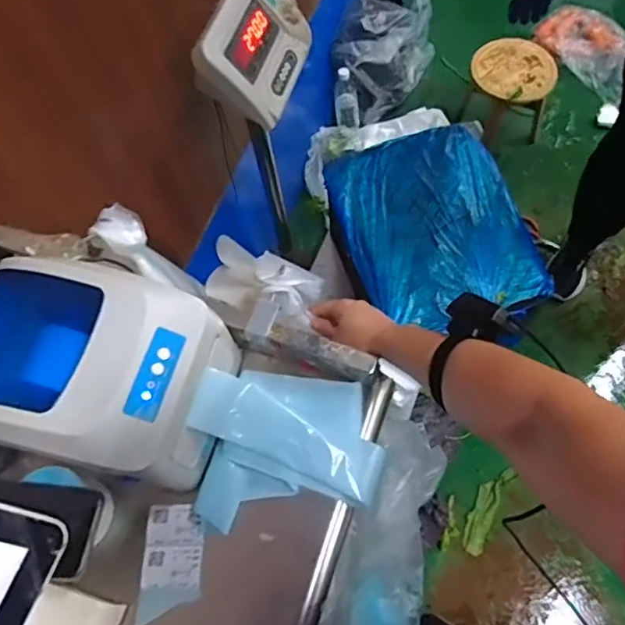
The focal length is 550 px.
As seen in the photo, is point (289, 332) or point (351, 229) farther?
point (351, 229)

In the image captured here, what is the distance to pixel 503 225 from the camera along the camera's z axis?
107.7 centimetres

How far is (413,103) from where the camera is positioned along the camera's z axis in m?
1.719

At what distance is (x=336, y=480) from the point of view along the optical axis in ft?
1.853

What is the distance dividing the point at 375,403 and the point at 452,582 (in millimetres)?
796

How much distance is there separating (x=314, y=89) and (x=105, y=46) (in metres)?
0.889

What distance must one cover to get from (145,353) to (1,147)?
1.147 feet

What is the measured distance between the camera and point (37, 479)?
21.41 inches

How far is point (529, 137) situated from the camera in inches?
63.20

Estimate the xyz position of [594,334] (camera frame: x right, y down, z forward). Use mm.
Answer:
(732, 57, 1373)

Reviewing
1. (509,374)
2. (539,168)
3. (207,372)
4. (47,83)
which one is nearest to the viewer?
(509,374)

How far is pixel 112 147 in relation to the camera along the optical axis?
33.45 inches

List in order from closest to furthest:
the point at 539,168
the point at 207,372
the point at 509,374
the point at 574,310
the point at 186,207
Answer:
the point at 509,374
the point at 207,372
the point at 186,207
the point at 574,310
the point at 539,168

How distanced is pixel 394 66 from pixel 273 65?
91.3 cm

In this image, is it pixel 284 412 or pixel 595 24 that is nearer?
pixel 284 412

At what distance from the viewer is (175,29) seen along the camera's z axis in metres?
0.934

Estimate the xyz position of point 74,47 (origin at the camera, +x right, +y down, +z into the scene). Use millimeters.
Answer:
(-307, -345, 743)

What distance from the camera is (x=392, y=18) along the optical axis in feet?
4.929

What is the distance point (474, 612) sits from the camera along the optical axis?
116.2cm

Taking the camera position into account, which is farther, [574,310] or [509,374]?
[574,310]

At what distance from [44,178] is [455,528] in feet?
3.504

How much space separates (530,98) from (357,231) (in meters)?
0.746

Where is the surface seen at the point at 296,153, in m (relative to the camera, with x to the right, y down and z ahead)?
(-0.043, -0.476, 1.662)
